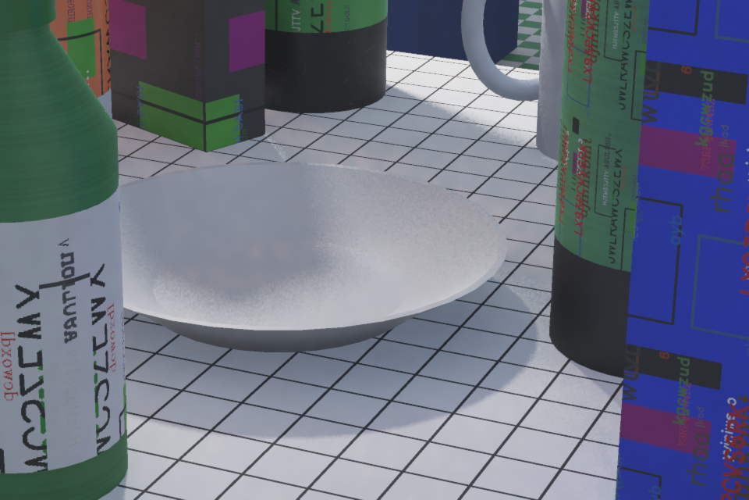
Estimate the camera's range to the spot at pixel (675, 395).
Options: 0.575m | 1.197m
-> 0.575m
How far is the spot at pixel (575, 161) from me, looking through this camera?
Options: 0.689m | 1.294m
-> 0.689m
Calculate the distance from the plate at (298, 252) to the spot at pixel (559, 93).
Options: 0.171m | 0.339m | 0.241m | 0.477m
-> 0.171m
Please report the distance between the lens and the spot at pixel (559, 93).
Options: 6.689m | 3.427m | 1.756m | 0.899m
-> 0.899m
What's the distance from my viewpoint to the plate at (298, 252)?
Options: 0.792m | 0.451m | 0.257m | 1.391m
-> 0.792m
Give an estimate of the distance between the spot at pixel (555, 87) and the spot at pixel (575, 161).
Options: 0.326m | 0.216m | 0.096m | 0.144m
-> 0.216m
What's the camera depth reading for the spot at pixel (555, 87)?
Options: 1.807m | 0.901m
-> 0.901m
